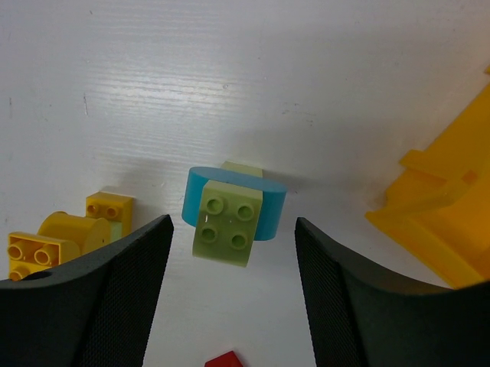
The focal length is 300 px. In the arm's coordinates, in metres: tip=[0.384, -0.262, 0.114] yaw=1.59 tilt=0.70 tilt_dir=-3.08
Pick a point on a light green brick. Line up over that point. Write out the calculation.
Light green brick: at (227, 228)
Spot straight below the gripper: (233, 217)
Offset right in the image: about -0.003 m
Offset up in the image: about -0.006 m
Image right, in the arm's axes = (cos(yaw), sin(yaw)) = (cos(1.59), sin(1.59)) = (-0.019, 1.000)
Image up, in the arm's axes = (-sin(yaw), cos(yaw)) = (-1.000, -0.019)
Move = offset right * image right + offset up * image up = -0.003 * (-0.019, 1.000) + (-0.006) * (-1.000, -0.019) = (0.006, -0.003) m
New position = tip + move = (0.384, -0.262) + (0.006, -0.003) = (0.390, -0.265) m
Length of the move = sqrt(0.006^2 + (-0.003)^2) = 0.007 m
Lined up to begin with (within 0.02 m)? 0.007 < 0.02, so yes
